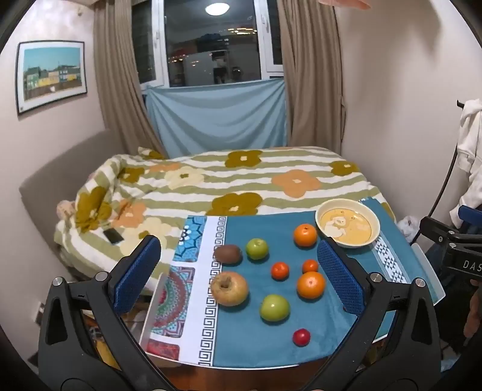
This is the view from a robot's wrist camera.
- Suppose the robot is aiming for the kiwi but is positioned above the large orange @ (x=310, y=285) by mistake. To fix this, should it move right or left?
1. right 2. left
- 2
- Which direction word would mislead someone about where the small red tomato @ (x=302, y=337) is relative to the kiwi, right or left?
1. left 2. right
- 1
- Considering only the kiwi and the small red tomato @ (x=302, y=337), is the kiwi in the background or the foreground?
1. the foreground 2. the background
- 2
